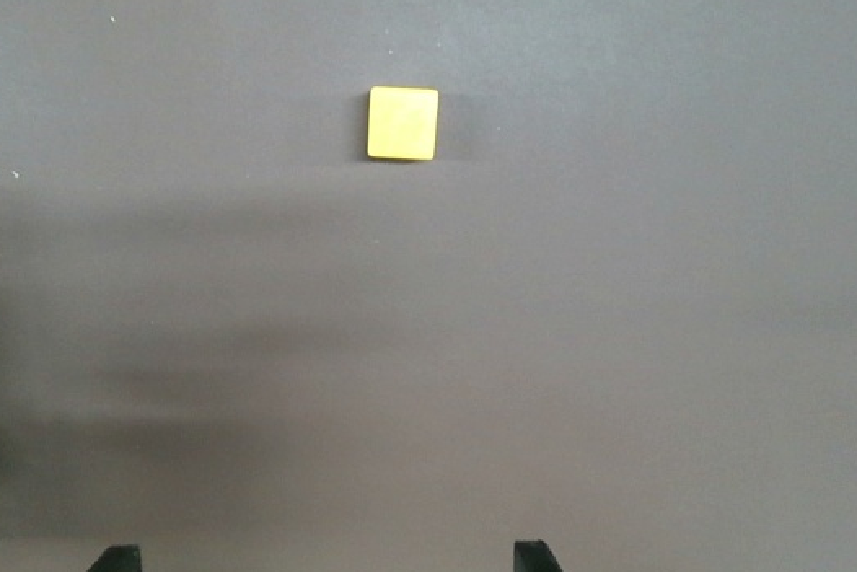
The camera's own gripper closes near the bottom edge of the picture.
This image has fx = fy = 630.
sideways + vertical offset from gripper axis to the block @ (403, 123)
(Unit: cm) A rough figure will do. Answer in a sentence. Aligning the claw with the block @ (403, 123) in the end effector's frame takes 4 centimeters to the right and 17 centimeters up.
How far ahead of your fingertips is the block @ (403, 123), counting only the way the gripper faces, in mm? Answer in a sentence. For the fingertips to be even with the block @ (403, 123), the arm must advance 316 millimeters.
